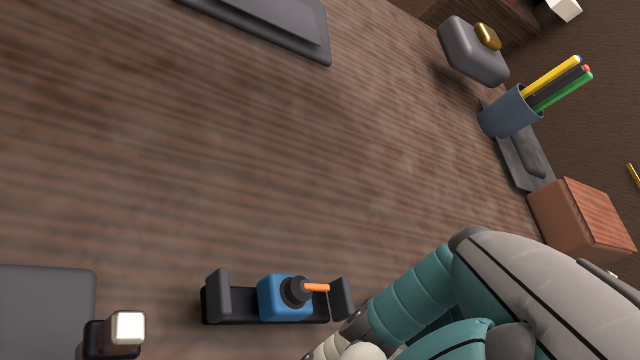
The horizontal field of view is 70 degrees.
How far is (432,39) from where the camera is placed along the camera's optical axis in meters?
1.120

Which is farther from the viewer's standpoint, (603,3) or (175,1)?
(603,3)

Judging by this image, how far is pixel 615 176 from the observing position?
1797mm

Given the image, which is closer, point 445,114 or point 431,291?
point 431,291

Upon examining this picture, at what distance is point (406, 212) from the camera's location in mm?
688

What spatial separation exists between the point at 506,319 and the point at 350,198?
0.541 m

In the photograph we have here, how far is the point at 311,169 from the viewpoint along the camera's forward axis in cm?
60.1

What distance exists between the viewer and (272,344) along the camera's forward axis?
0.440m

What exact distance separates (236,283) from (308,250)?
107 mm

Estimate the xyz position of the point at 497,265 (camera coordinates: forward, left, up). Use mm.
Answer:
(91, -35, -17)

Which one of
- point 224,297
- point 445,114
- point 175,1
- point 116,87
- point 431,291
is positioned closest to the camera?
point 431,291

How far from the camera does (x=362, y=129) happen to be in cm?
72.5

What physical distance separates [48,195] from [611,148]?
200.7 cm

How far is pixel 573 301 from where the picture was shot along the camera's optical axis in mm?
71

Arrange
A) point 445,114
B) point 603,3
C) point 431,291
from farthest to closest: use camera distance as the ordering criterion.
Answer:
point 603,3 → point 445,114 → point 431,291

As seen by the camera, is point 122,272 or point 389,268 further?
point 389,268

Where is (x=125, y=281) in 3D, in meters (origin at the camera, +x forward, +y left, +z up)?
(0.383, 0.162, -0.085)

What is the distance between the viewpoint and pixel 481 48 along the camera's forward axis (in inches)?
37.75

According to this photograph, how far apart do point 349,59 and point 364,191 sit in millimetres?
280

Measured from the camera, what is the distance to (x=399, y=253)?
0.630 meters

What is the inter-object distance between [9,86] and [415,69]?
0.752 meters

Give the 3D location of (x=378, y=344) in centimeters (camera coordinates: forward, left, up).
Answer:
(12.5, -1.6, -4.5)

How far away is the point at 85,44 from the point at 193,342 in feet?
1.050
